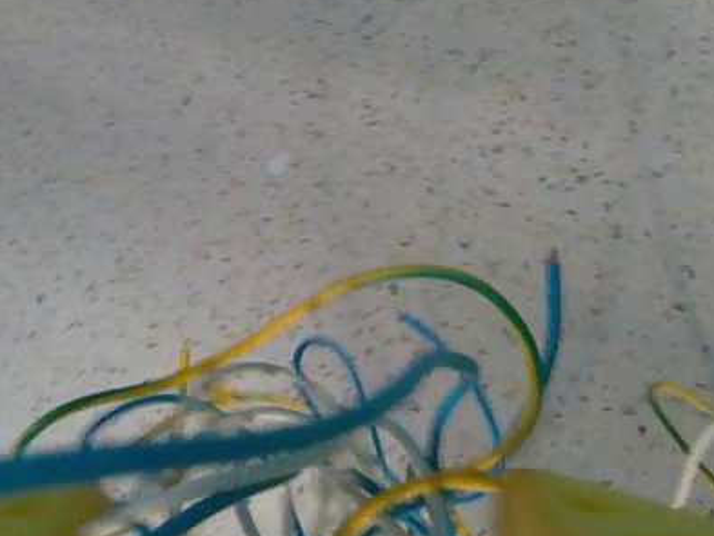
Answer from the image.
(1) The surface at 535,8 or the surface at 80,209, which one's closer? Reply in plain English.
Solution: The surface at 535,8 is nearer.
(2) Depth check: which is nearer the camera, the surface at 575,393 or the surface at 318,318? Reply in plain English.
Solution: That's the surface at 575,393.
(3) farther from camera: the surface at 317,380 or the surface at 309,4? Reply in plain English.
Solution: The surface at 309,4, it's more distant.
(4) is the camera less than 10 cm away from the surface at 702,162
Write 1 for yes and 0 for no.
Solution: 0
